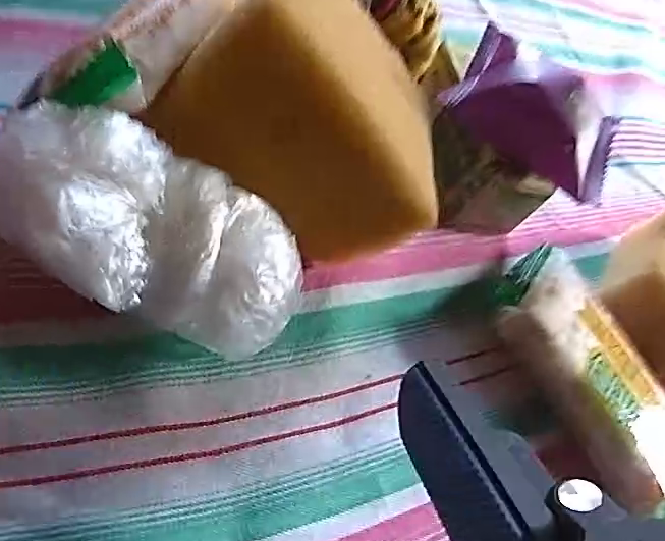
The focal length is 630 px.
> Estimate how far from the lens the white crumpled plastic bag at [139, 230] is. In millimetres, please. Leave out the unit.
130
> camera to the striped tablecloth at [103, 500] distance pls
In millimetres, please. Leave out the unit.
127
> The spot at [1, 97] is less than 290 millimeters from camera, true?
yes
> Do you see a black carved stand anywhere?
no
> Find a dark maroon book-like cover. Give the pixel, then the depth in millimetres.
not in this picture
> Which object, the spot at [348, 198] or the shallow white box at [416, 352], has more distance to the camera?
not found
